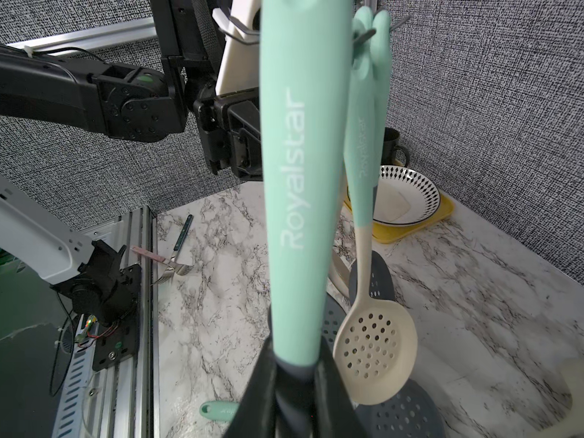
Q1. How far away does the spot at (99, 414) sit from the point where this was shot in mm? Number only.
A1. 389

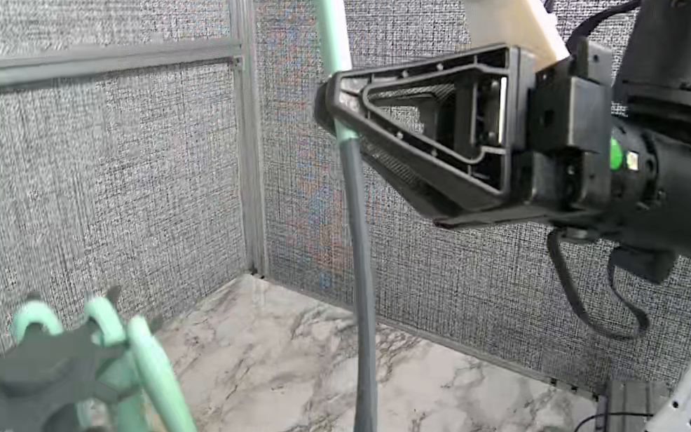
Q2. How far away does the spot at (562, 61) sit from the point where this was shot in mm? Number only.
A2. 195

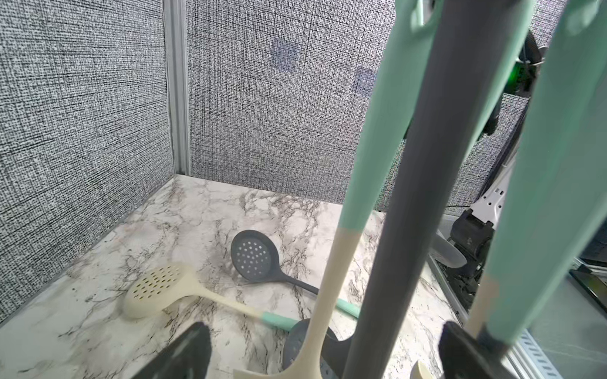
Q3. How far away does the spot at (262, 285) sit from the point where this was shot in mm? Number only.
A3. 461

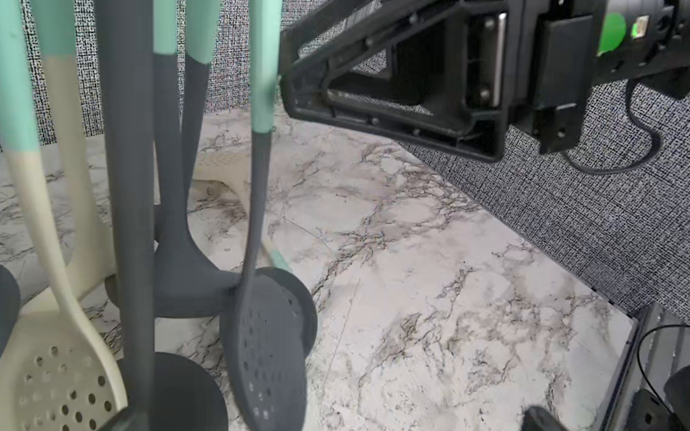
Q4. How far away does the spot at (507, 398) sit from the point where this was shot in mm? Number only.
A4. 480

